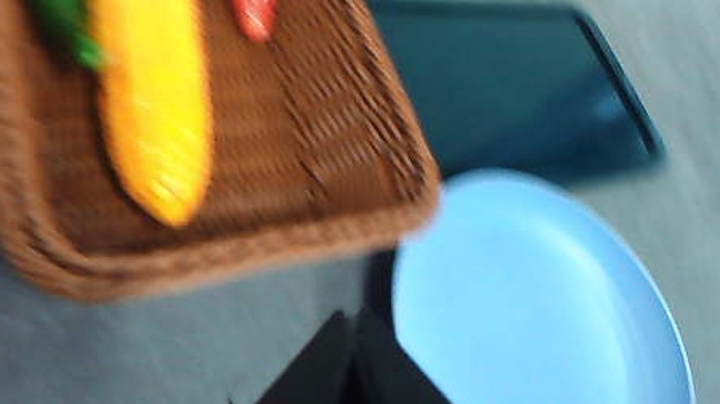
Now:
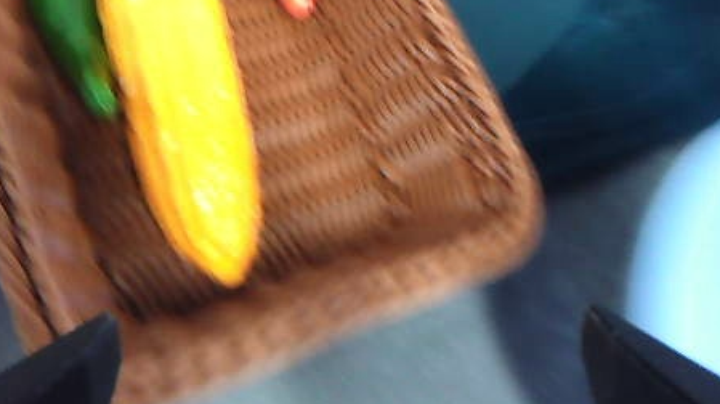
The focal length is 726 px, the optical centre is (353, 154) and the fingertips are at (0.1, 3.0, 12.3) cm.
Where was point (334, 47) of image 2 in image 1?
[281, 68]
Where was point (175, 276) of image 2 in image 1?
[120, 224]
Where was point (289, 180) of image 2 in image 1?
[230, 165]
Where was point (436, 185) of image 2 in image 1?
[357, 183]
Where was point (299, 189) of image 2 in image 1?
[238, 174]
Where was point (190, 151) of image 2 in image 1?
[157, 112]
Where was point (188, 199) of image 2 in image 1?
[150, 150]
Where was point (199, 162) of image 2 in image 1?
[164, 122]
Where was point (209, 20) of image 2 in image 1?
[187, 16]
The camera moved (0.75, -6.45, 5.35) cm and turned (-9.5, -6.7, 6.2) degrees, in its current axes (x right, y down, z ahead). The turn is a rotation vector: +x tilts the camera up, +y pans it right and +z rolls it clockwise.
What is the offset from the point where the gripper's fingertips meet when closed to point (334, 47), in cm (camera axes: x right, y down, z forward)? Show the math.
Same point in image 1: (281, 68)
Lens distortion: small
Without the rotation = (281, 68) rotated by (9.5, 6.7, -6.2) degrees = (349, -53)
Shift in y = -53 - 47 = -100 px
Pixels from centre = -53 - 154 = -207 px
Depth = (focal length * move down - pixels from centre * move ahead) / shift = (726 * (-6.45) - (-207) * 5.35) / (-100) = (-4682.7 - (-1107.45)) / (-100) = -3575.25 / (-100) = 35.8 cm
Right of the camera = (x - centre x) * depth / focal length = (334 - 353) * 35.8 / 726 = -0.9 cm
Down from the camera = (y - centre y) * depth / focal length = (47 - 154) * 35.8 / 726 = -5.3 cm
From the fingertips = (right, down, depth) - fingertips = (-0.9, -5.3, 35.8) - (0.1, 3.0, 12.3) = (-1.0, -8.3, 23.5) cm
Is that point where the fingertips would close? no
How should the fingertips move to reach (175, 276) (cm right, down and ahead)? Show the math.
Same point in image 1: (120, 224)
Lens distortion: small
Without the rotation = (120, 224) rotated by (9.5, 6.7, -6.2) degrees = (214, 123)
Shift in y = 123 - 276 = -153 px
Pixels from centre = 123 - 154 = -31 px
Depth = (focal length * move down - pixels from centre * move ahead) / shift = (726 * (-6.45) - (-31) * 5.35) / (-153) = (-4682.7 - (-165.85)) / (-153) = -4516.85 / (-153) = 29.5 cm
Right of the camera = (x - centre x) * depth / focal length = (175 - 353) * 29.5 / 726 = -7.2 cm
Down from the camera = (y - centre y) * depth / focal length = (276 - 154) * 29.5 / 726 = 5.0 cm
From the fingertips = (right, down, depth) - fingertips = (-7.2, 5.0, 29.5) - (0.1, 3.0, 12.3) = (-7.3, 2.0, 17.2) cm
Is that point where the fingertips would close? no
